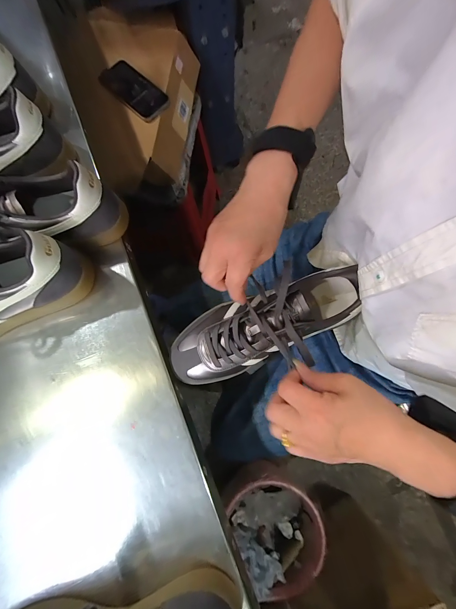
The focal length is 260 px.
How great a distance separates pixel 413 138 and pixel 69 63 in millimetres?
729

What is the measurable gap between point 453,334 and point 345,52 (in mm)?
241

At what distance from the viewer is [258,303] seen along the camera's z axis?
1.098 feet

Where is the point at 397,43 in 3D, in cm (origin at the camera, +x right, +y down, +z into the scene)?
(12.3, -18.9, 18.8)

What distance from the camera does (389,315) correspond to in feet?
0.76

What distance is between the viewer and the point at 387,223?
0.20m

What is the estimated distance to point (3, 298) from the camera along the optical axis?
289mm

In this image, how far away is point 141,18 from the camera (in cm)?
58.5

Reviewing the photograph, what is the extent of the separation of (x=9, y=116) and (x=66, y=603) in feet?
1.90

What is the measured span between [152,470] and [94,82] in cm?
79.2

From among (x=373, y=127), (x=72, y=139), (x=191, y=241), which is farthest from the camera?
(x=191, y=241)

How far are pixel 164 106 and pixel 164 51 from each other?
165 mm

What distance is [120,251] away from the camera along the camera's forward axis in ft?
1.28

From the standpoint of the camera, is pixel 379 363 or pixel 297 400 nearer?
pixel 297 400

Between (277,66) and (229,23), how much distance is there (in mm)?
984

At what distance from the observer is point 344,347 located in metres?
0.38

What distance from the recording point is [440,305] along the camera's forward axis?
0.19 m

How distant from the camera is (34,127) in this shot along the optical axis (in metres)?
0.33

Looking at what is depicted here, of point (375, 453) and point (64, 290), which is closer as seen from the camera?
point (375, 453)

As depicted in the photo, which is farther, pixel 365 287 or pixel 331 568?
pixel 331 568

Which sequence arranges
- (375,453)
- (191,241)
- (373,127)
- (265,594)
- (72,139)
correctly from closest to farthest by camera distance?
(375,453) → (373,127) → (72,139) → (265,594) → (191,241)

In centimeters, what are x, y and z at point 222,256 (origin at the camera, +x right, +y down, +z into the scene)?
(-0.5, -4.7, 25.7)

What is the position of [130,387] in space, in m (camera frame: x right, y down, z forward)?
(-0.128, 0.108, 0.338)
